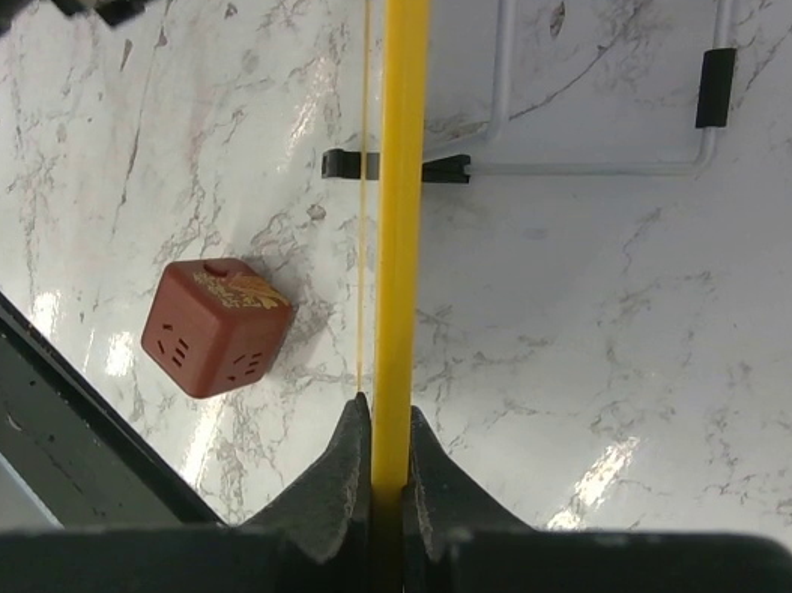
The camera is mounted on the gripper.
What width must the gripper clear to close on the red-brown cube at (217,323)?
73mm

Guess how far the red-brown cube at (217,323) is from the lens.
301mm

